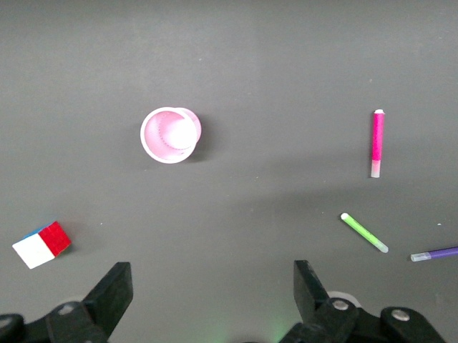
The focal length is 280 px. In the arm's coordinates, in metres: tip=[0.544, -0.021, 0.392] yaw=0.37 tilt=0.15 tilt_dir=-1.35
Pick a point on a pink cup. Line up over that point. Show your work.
Pink cup: pixel (170, 130)
Going straight down, the gripper lands at: (230, 159)
Gap right in the image: about -0.113 m
Gap up in the image: about 0.060 m
Image right, in the arm's axes = (cos(yaw), sin(yaw)) = (cos(0.37), sin(0.37)) = (0.932, 0.362)
Image up, in the arm's axes = (-sin(yaw), cos(yaw)) = (-0.362, 0.932)
Move = gap right * image right + gap up * image up = -0.113 * (0.932, 0.362) + 0.060 * (-0.362, 0.932) = (-0.127, 0.015) m
Target = tip + move = (0.544, -0.021) + (-0.127, 0.015) = (0.417, -0.006) m
Length of the move = sqrt((-0.127)^2 + 0.015^2) = 0.128 m
Already lined up (within 0.02 m)? 0.128 >= 0.02, so no
